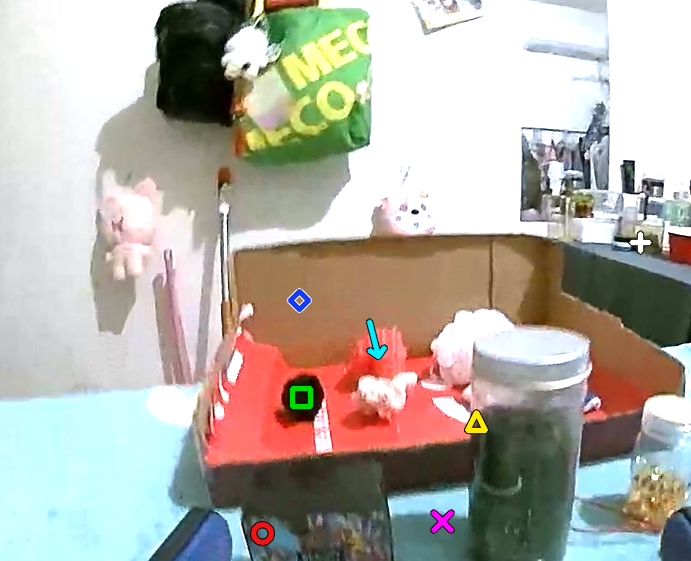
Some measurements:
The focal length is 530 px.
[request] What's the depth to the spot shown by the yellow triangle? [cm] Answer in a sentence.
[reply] From where the picture was taken, the spot shown by the yellow triangle is about 24.0 cm away.
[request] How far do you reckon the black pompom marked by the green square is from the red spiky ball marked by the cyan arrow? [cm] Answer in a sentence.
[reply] The vector from the black pompom marked by the green square to the red spiky ball marked by the cyan arrow has a length of 8.7 cm.
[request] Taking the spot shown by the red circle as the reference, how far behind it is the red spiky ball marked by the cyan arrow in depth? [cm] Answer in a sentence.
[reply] Seen from the camera, the red spiky ball marked by the cyan arrow lies further off than the spot shown by the red circle by about 26.0 cm.
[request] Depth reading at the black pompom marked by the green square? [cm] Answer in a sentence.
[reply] From the lens, the black pompom marked by the green square is about 42.3 cm away.
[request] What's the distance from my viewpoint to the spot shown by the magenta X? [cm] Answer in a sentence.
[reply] The spot shown by the magenta X has a depth from the camera of 29.2 cm.
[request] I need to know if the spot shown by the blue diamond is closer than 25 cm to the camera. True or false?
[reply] false
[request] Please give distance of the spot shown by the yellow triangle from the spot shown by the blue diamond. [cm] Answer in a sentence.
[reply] The direct distance between the spot shown by the yellow triangle and the spot shown by the blue diamond works out to 34.2 cm.
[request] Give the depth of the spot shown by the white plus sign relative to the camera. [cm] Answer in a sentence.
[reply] The camera is separated from the spot shown by the white plus sign by 122.7 cm.
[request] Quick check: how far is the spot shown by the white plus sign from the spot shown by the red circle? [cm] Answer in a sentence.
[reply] Taking depth into account, the spot shown by the white plus sign and the spot shown by the red circle are 131.9 cm apart.
